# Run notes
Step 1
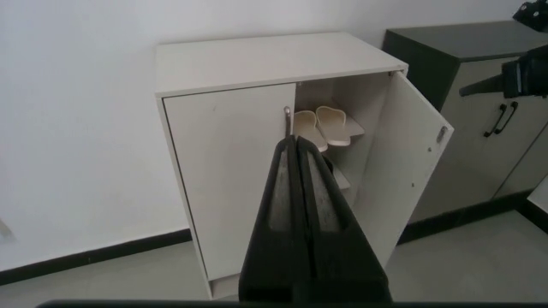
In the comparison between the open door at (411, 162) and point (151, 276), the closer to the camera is the open door at (411, 162).
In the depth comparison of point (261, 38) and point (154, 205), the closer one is point (261, 38).
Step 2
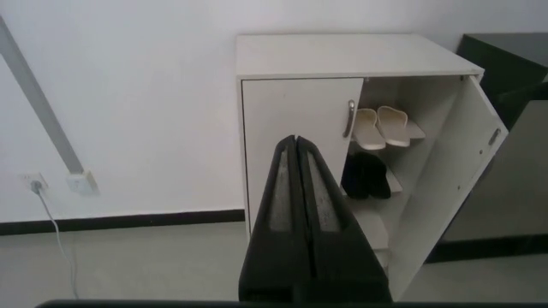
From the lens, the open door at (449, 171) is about 75.0cm away.
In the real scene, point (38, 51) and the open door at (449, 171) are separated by 117.8cm, point to point.
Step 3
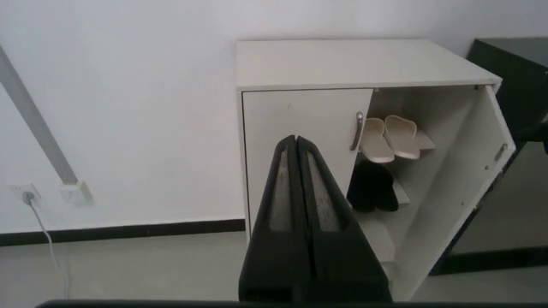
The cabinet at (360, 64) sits 62.9cm from the camera.
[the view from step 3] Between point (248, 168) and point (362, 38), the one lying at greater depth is point (362, 38).
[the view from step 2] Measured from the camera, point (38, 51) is 78.2cm away.
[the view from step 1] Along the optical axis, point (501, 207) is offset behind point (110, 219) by 39.0cm.
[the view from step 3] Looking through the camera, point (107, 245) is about 118.2cm away.
